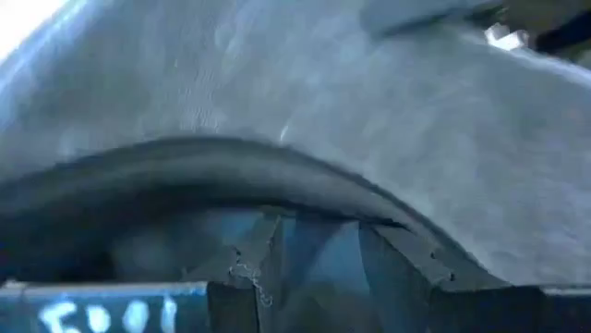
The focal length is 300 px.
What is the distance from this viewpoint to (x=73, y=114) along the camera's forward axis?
107 millimetres

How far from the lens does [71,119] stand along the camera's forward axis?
0.107 metres

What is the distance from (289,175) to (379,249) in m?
0.039

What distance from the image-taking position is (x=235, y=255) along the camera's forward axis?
6.9 centimetres

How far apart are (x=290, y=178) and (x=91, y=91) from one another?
0.081 meters

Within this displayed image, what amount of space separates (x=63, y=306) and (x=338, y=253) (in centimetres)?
8.6

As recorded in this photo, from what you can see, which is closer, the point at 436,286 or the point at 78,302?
the point at 78,302

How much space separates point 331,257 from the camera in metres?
0.108

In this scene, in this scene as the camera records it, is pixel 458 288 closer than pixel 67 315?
No

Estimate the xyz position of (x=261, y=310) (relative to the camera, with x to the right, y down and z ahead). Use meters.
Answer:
(-0.008, 0.032, 0.068)

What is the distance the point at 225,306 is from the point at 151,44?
112 mm

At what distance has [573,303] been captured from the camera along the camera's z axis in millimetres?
36

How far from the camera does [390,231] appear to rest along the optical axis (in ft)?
0.282

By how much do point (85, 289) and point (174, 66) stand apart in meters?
0.101

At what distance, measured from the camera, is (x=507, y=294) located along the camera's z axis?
0.140ft

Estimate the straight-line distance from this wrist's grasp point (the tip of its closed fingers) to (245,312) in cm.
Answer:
6.0

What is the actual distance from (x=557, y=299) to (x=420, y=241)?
42mm

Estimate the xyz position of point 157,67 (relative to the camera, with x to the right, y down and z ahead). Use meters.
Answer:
(-0.055, -0.040, 0.116)

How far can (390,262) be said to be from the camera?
0.261 feet

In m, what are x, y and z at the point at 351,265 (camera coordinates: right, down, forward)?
(0.019, 0.035, 0.108)

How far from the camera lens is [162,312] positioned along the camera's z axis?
36mm

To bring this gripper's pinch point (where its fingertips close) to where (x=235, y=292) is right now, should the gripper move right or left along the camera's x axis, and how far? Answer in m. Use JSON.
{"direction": "left", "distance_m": 0.020}

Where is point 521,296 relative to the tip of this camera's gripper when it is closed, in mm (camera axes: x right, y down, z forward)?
(20, -2, -69)
